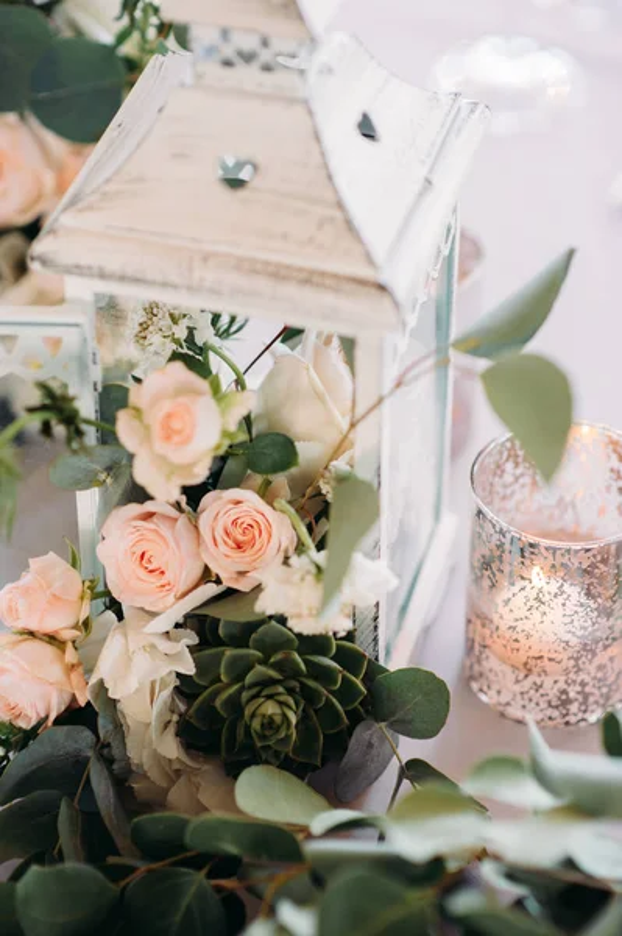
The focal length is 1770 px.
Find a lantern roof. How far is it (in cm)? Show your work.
Position in the image: (272, 194)
Edges: (50, 219), (465, 169)
Apparent size = sqrt((465 - 50)**2 + (219 - 169)**2) = 418 px
Physical size ~ 17.0 cm
Depth = focal length * physical size / apparent size = 1770 * 17.0 / 418 = 72.0 cm
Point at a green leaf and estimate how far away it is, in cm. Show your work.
Position in the image: (346, 531)
Edges: (325, 610), (360, 478)
Apparent size = sqrt((360 - 325)**2 + (610 - 478)**2) = 137 px
Physical size ~ 5.6 cm
Depth = focal length * physical size / apparent size = 1770 * 5.6 / 137 = 72.4 cm
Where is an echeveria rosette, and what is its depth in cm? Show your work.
Position in the image: (273, 696)
Edges: (181, 691), (367, 698)
Apparent size = sqrt((367 - 181)**2 + (698 - 691)**2) = 186 px
Physical size ~ 8.3 cm
Depth = focal length * physical size / apparent size = 1770 * 8.3 / 186 = 79.0 cm
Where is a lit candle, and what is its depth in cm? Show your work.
Position in the image: (541, 623)
Edges: (491, 651), (586, 596)
Apparent size = sqrt((586 - 491)**2 + (651 - 596)**2) = 110 px
Physical size ~ 5.4 cm
Depth = focal length * physical size / apparent size = 1770 * 5.4 / 110 = 86.9 cm
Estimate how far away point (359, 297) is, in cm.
70.2
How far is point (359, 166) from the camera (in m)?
0.734
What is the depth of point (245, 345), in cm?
93.1
